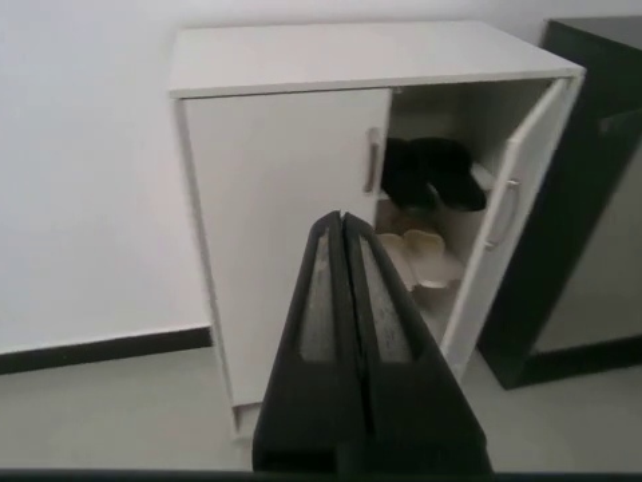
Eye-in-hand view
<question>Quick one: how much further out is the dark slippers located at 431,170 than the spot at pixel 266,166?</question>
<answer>157 millimeters</answer>
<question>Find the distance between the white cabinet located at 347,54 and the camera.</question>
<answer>609 millimeters</answer>
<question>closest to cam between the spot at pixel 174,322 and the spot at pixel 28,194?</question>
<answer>The spot at pixel 28,194</answer>
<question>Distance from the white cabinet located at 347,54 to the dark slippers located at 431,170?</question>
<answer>235 millimeters</answer>
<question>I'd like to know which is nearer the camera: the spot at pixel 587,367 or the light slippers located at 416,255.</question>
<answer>The light slippers located at 416,255</answer>
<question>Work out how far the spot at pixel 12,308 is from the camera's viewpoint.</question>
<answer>915 millimeters</answer>
